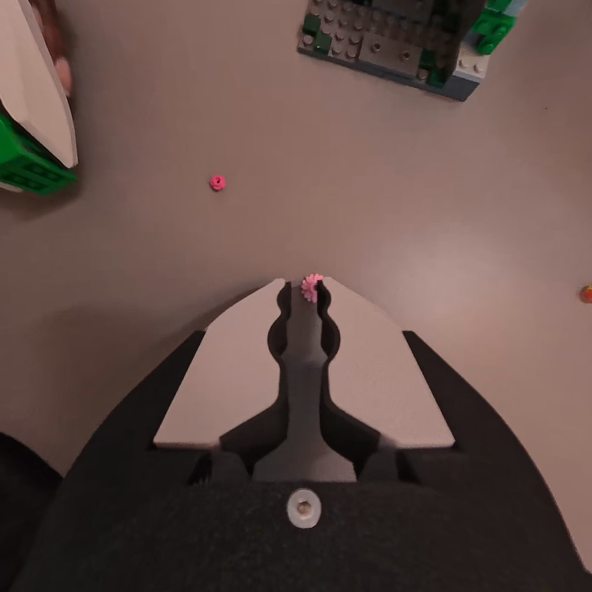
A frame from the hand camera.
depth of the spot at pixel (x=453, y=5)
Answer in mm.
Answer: 163 mm
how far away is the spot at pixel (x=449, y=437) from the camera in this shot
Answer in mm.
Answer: 63 mm
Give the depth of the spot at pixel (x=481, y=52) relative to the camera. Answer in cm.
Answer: 14.9 cm
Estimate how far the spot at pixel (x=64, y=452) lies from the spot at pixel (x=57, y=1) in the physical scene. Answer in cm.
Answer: 23.2 cm
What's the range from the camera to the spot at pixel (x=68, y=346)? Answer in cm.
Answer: 15.2 cm
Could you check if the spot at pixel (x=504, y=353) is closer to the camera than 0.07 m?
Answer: no
